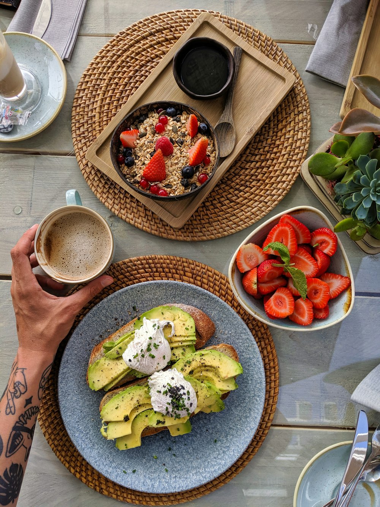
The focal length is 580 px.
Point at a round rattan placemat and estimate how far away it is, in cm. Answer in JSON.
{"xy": [246, 172], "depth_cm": 80.8}
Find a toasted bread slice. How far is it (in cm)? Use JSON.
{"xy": [143, 381], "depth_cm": 76.6}
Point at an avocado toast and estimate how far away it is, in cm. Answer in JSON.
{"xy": [119, 340], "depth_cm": 75.6}
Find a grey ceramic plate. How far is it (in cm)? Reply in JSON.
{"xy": [168, 449], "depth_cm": 78.9}
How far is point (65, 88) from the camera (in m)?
0.802
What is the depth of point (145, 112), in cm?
78.2
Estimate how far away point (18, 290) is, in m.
0.769
